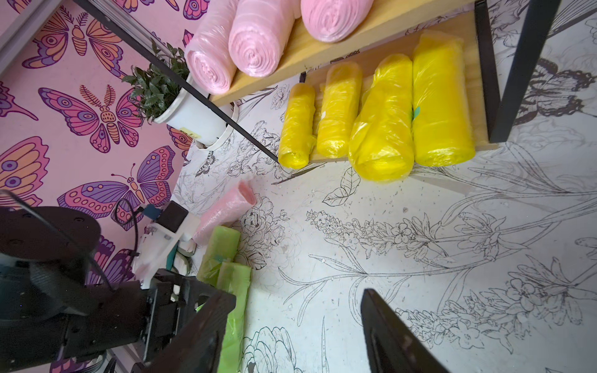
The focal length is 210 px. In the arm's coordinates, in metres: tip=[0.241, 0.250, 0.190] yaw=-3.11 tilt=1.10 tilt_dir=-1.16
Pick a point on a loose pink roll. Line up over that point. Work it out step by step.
Loose pink roll: pixel (225, 209)
Going straight down, the gripper lands at: (393, 307)
Error right in the picture: about -0.248 m
Error up in the picture: about 0.143 m
Picture right, in the arm's axes = (cos(yaw), sin(yaw)) = (cos(-3.11), sin(-3.11)) = (-1.000, -0.032)
Picture up, in the arm's axes = (-sin(yaw), cos(yaw)) = (0.032, -1.000)
Move = error right * picture right + error up * picture up = -0.248 * (-1.000, -0.032) + 0.143 * (0.032, -1.000) = (0.253, -0.135) m
New position = tip + move = (0.241, 0.250) + (0.253, -0.135) = (0.494, 0.115) m
Length of the move = sqrt(0.253^2 + (-0.135)^2) = 0.287 m
Already lined up (within 0.02 m)? 0.287 >= 0.02, so no
